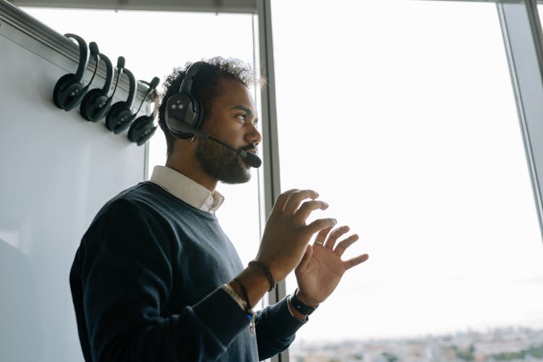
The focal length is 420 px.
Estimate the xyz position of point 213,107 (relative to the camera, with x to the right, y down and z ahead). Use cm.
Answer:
(-14, -18, 102)

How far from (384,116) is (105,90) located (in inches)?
39.9

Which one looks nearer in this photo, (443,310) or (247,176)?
(247,176)

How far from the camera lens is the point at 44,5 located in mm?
1627

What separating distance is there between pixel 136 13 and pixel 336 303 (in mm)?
1350

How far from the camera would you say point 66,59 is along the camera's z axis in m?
1.13

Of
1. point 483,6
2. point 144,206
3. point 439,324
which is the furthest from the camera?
point 483,6

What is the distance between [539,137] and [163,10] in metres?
1.56

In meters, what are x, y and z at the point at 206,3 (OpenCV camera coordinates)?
(-0.26, -0.71, 1.70)

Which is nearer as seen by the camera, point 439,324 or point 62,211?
point 62,211

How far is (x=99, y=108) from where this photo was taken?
1165 mm

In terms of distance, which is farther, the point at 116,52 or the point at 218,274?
the point at 116,52

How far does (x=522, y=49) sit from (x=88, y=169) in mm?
1725

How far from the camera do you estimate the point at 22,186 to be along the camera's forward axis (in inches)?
38.3

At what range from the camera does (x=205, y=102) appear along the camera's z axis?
1.03 meters

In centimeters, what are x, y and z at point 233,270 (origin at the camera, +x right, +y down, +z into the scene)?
(-8, 20, 94)

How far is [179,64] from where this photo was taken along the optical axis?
1.65 meters

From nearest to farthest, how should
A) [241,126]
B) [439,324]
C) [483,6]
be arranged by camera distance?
[241,126] < [439,324] < [483,6]

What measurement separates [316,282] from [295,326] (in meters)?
0.12

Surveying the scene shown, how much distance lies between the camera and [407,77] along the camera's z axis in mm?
1689

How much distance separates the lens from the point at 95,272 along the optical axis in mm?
672

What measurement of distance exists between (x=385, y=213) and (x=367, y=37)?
72cm

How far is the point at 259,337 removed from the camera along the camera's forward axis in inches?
41.8
